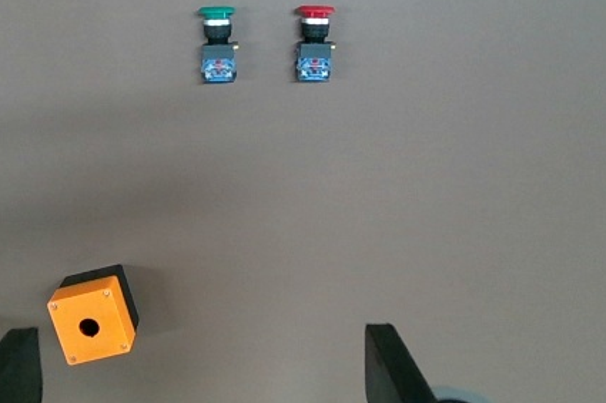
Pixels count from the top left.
Looking at the orange box near <91, 306>, how wide is it in centimeters? Number only.
=> 9.1
What is the distance between the camera and the red cap near <311, 10> in centimeters? Number only.
=> 56.7
How far away from the viewer does the orange box near <91, 306> sit in centimeters? Number only.
=> 59.5
